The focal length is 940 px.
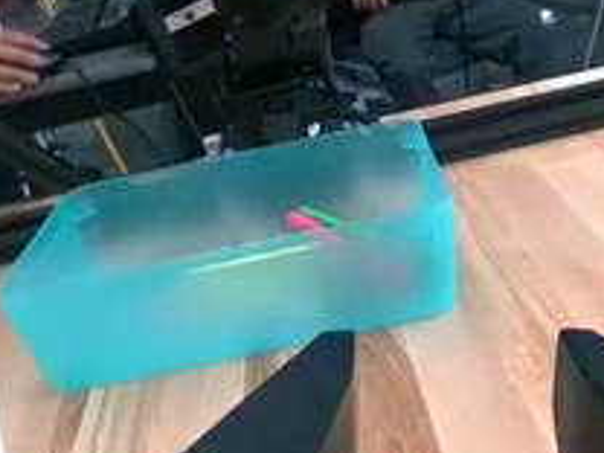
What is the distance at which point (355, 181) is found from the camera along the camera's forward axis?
669mm

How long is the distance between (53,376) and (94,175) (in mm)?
270

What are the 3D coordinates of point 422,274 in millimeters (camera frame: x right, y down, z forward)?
(67, 26, 513)

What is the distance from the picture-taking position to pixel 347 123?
75.6 cm

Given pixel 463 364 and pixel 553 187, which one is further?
pixel 553 187

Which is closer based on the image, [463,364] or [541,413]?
[541,413]

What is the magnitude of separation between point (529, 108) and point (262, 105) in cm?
23.9

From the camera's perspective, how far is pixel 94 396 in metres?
0.532

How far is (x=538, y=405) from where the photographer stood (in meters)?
0.423

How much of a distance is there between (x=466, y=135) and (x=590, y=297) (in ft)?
1.005

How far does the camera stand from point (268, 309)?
20.51 inches

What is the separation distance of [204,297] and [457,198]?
0.248m

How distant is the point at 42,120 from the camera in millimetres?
1183

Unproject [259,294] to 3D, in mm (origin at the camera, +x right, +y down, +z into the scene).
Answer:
(-22, 37, 517)

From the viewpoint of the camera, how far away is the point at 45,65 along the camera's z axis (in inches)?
47.07

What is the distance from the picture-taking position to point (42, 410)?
0.528 metres

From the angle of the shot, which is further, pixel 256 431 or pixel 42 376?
pixel 42 376

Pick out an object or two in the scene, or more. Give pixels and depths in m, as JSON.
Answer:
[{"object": "teal tray", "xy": [239, 268], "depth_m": 0.510}]
